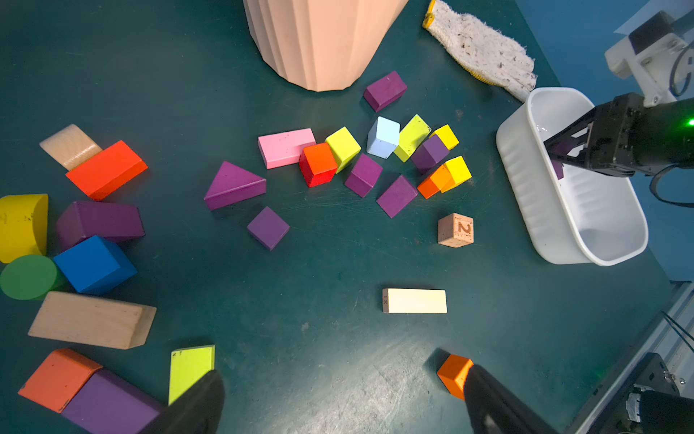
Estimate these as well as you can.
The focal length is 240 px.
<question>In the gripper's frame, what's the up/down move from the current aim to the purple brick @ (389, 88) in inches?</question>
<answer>Up: 4.2 in</answer>
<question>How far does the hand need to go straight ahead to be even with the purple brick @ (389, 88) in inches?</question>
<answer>12.1 in</answer>
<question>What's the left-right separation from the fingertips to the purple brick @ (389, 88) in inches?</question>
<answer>Right: 2.5 in</answer>
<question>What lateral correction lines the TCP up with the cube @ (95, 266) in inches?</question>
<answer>Left: 7.2 in</answer>
